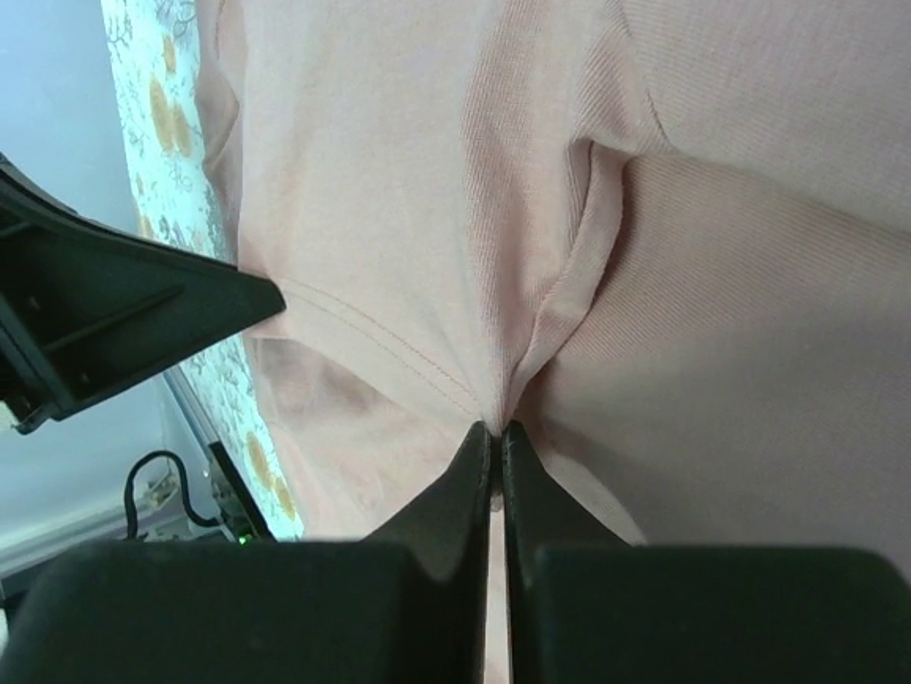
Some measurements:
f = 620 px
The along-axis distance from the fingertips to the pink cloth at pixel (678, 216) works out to 0.6 cm.
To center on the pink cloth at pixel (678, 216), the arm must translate right.
